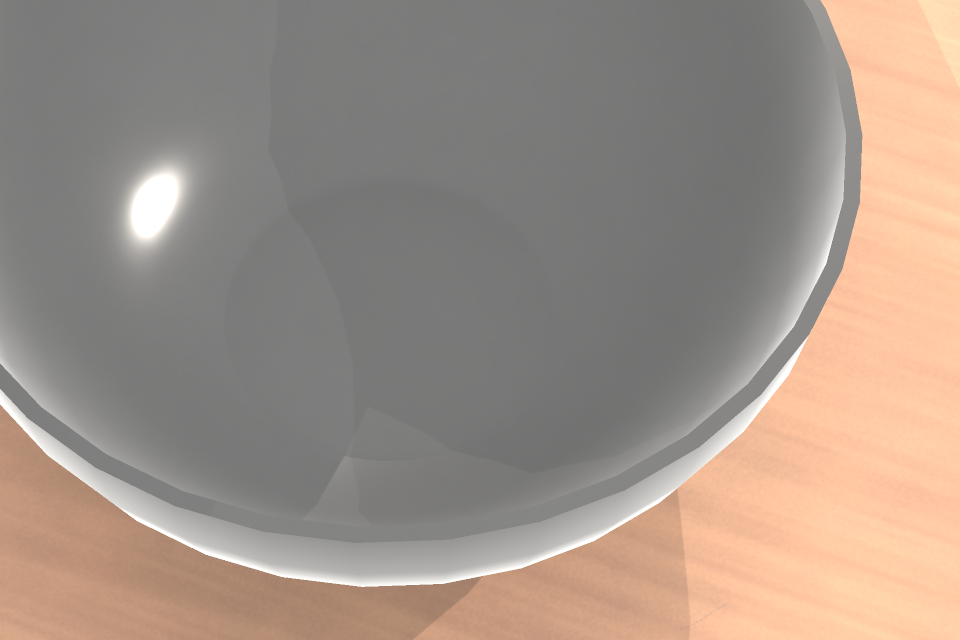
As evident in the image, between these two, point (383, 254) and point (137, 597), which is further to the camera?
point (383, 254)

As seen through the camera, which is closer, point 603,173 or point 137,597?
point 137,597

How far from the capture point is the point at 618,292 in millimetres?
459

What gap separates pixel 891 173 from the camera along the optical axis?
1.597 feet

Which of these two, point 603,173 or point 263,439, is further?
point 603,173

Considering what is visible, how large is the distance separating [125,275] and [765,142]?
0.442ft

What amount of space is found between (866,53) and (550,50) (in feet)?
0.266

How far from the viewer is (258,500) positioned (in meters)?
0.425

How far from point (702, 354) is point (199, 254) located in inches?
4.35

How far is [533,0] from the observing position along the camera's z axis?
0.472 meters

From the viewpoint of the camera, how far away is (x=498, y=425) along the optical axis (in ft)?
1.461

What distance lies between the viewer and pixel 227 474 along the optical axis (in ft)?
1.411

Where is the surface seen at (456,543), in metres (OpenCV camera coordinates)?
(-0.004, 0.037, 0.357)

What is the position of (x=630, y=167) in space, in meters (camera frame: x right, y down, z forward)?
(0.032, -0.033, 0.466)

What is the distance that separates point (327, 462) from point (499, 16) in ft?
0.353

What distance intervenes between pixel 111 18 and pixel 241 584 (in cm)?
12.1

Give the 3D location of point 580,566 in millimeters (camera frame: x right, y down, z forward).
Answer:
(20, 49, 433)

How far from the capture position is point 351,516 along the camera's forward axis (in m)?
0.427

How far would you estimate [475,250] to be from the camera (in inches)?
18.43

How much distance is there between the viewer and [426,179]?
478 mm

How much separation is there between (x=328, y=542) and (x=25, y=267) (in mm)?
110
